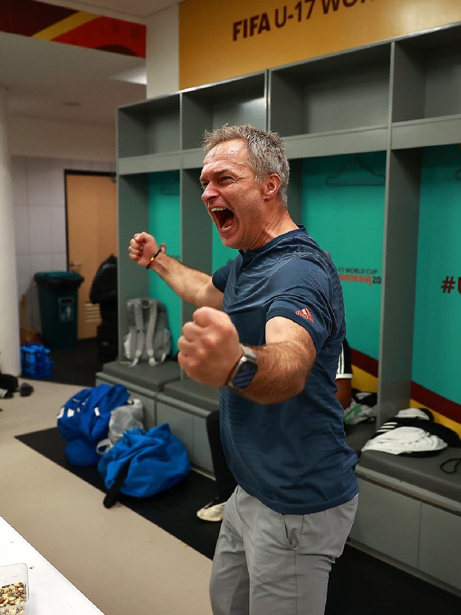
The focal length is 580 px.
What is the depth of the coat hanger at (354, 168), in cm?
341.6
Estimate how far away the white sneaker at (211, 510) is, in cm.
322.9
